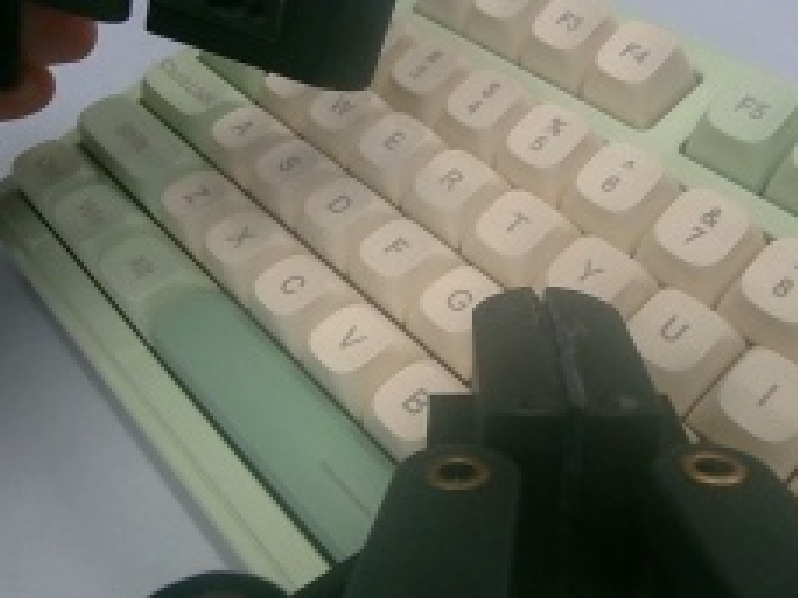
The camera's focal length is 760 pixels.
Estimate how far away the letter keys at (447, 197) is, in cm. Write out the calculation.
Real size ≈ 1.7 cm
Edge pixels: (425, 223), (478, 163)
Apparent size = √((478 - 425)² + (223 - 163)²) = 80 px
Depth = focal length × real size / apparent size = 760 × 1.7 / 80 = 16.1 cm
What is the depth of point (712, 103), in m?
0.147
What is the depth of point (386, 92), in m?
0.176
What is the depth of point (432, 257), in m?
0.146
